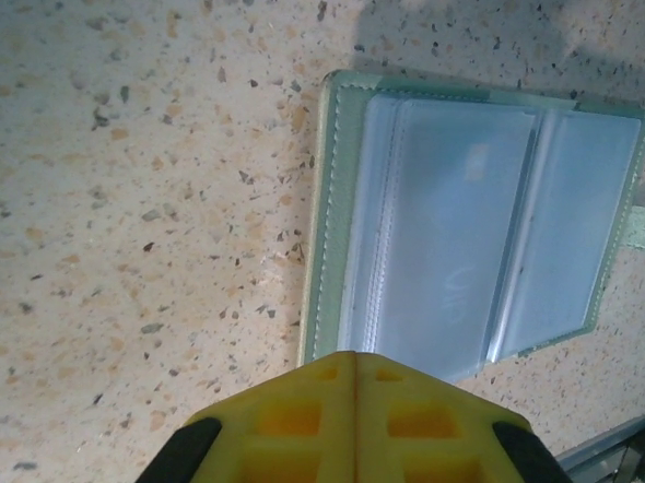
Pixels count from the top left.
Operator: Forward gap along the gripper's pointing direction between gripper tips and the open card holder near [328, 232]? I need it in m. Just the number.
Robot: 0.025
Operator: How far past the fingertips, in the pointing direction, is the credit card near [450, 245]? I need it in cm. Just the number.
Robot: 4.3
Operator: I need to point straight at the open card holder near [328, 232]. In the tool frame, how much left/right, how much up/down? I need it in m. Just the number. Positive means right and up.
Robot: [-0.007, 0.022]
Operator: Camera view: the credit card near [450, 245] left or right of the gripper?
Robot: right
